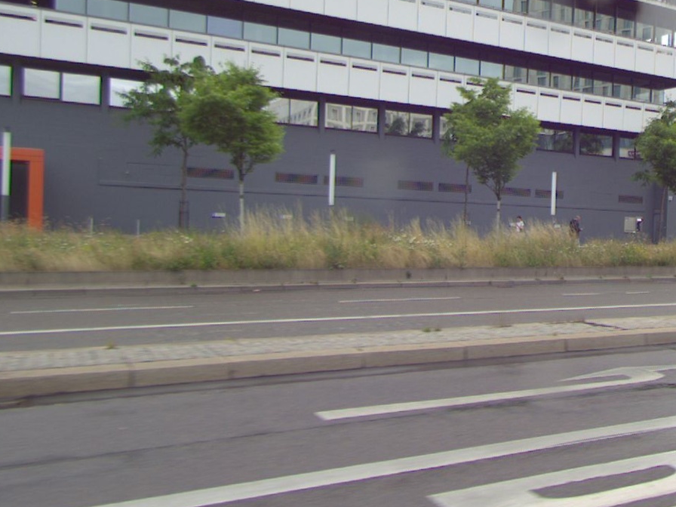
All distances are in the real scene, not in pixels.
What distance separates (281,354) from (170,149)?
33.6m

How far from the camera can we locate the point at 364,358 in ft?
26.0

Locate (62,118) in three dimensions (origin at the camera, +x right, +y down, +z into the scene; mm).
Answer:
(-12584, -6099, 38063)

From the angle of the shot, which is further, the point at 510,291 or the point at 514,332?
the point at 510,291

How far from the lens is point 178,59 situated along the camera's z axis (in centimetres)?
3813

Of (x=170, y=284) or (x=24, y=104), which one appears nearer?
(x=170, y=284)

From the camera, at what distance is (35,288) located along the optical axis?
17489 mm

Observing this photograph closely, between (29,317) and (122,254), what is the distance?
22.7 feet

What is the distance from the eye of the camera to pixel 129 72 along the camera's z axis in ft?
133

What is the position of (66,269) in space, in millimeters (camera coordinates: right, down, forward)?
(-5943, 330, 18409)

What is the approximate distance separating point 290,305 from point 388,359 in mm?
6483

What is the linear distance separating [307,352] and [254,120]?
1502 centimetres

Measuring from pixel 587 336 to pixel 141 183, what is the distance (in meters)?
33.3

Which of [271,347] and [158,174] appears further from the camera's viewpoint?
[158,174]

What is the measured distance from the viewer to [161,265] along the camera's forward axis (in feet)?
62.6

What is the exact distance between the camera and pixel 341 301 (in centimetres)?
1499

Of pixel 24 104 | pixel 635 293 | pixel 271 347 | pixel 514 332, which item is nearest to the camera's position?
pixel 271 347

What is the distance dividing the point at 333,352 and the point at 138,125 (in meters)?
33.5

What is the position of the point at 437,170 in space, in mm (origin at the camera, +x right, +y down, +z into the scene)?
(6074, -4834, 44930)

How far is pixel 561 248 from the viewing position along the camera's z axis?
2378cm

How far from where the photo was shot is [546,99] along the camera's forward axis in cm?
4569

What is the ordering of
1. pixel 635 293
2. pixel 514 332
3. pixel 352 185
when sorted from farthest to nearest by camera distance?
pixel 352 185 > pixel 635 293 > pixel 514 332

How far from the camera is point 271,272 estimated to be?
65.4 ft
